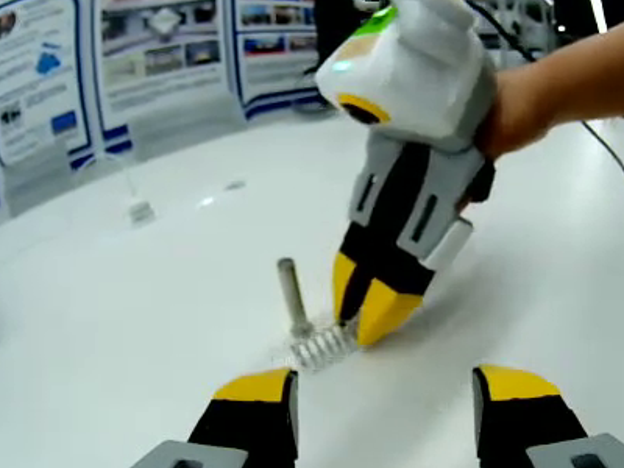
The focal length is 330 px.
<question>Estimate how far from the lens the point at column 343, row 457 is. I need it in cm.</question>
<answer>13.9 cm</answer>
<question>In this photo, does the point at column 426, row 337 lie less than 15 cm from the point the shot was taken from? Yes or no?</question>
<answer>No</answer>
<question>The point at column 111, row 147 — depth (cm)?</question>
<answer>175.4 cm</answer>
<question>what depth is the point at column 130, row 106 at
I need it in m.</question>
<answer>1.748 m</answer>
